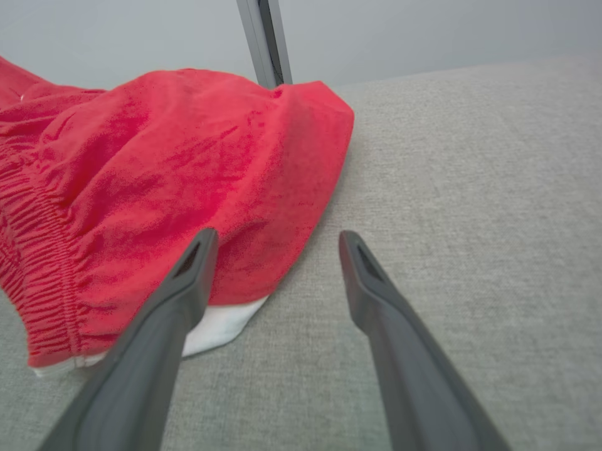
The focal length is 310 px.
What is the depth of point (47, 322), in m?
0.121
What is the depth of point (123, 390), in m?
0.056
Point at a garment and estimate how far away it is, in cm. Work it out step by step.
Location: (152, 175)
Endpoints: (68, 369), (117, 87)
Size in the image = sqrt((117 - 68)^2 + (369 - 87)^2) = 286 px
Actual size: about 14.1 cm
Distance from the camera = focal length * actual size / size in the image = 310 * 14.1 / 286 = 15.3 cm
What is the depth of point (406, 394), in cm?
6.1
